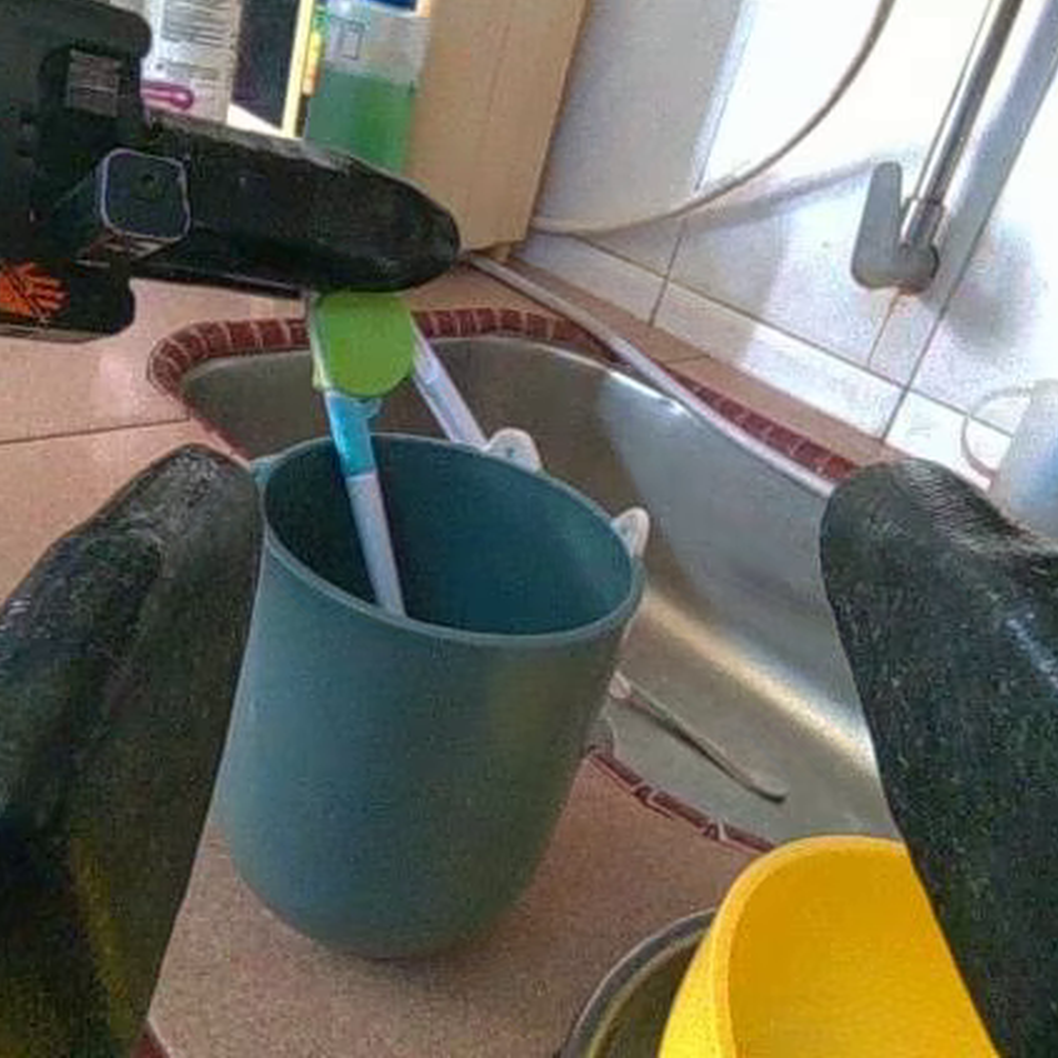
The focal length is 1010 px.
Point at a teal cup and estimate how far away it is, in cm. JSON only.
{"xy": [418, 719], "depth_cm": 18.5}
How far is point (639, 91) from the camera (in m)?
0.728
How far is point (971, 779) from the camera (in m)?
0.074
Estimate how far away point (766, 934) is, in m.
0.173
